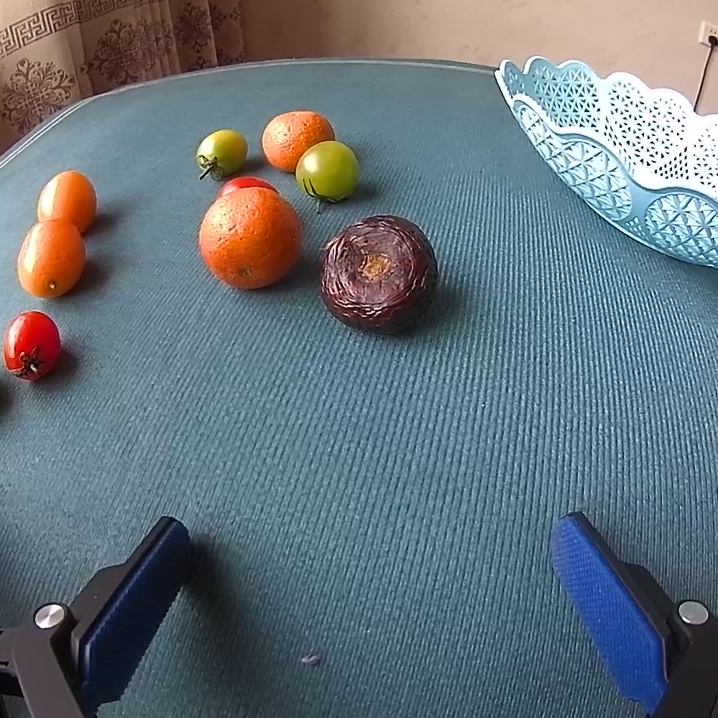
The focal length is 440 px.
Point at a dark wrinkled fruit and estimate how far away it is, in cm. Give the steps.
Location: (381, 272)
Endpoints: (321, 273), (438, 273)
Size in pixels = 438 - 321 = 117 px
True size ~ 3.8 cm
Depth = focal length * true size / size in pixels = 440 * 3.8 / 117 = 14.3 cm
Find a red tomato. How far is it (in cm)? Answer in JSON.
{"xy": [29, 338], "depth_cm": 13.2}
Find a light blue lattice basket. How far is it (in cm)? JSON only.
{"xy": [708, 175], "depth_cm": 21.2}
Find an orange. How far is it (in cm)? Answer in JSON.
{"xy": [249, 233], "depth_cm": 14.0}
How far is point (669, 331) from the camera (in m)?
0.148
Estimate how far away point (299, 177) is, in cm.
19.0
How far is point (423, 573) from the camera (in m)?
0.105
